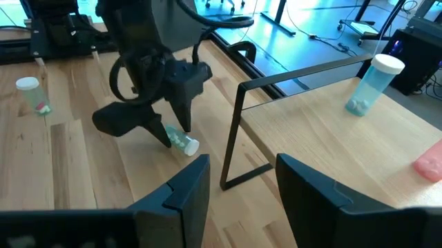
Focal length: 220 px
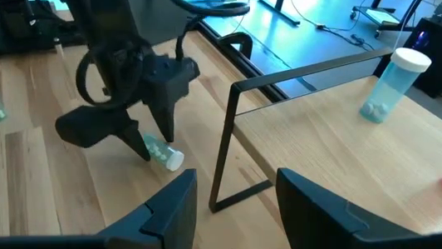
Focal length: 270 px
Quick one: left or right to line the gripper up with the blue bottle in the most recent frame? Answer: Right
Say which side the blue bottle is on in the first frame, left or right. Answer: Right
